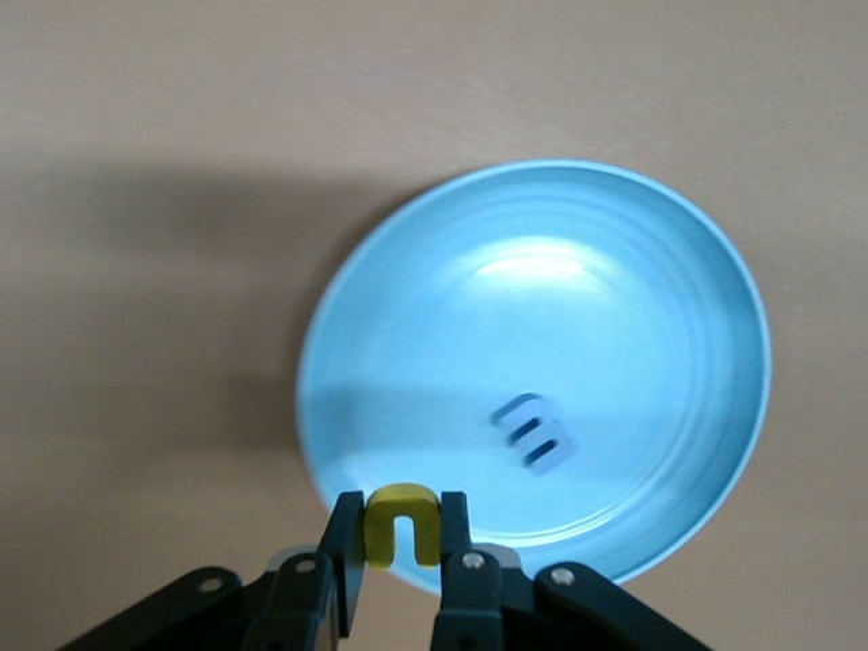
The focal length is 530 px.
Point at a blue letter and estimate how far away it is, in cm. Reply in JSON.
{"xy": [535, 431], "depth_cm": 23.5}
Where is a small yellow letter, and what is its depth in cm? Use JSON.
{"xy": [402, 499], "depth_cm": 14.6}
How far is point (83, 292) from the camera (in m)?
0.21
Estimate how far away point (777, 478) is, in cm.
26.5
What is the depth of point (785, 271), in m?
0.24
